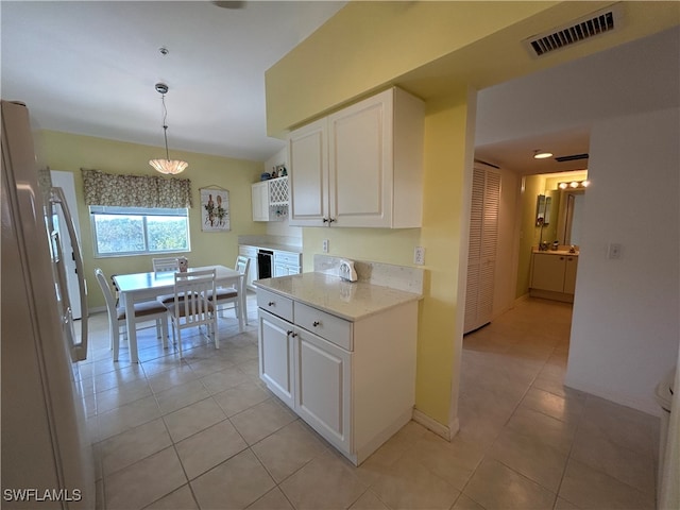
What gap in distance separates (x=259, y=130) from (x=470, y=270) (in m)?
3.54

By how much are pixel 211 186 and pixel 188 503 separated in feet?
15.6

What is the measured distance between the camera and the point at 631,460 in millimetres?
1627

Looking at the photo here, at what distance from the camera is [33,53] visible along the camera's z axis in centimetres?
242

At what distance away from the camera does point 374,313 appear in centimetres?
153

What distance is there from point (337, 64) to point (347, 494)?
2.45m

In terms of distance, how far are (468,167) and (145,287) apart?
3010mm

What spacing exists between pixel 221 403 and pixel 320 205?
5.59ft

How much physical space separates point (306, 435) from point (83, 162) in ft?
15.6

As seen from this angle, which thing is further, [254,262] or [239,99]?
[254,262]

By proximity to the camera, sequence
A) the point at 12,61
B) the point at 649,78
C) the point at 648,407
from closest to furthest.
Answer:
1. the point at 649,78
2. the point at 648,407
3. the point at 12,61

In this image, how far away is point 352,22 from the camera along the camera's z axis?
1.64 metres

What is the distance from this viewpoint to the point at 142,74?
8.95ft

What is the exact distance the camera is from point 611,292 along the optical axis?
2143 millimetres

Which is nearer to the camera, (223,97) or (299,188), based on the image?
(299,188)

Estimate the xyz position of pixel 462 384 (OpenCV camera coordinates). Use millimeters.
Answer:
(1060, 1115, 2402)

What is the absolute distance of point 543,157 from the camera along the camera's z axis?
307cm

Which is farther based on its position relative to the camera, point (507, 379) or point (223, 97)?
point (223, 97)

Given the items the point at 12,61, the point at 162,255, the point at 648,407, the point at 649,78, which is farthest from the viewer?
the point at 162,255

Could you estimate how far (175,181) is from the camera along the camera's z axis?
4.64 meters

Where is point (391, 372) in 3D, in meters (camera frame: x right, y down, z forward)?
(0.32, 0.73, 1.73)

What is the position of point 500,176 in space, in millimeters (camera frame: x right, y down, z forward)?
(2007, -974, 3467)

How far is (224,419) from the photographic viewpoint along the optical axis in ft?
6.52
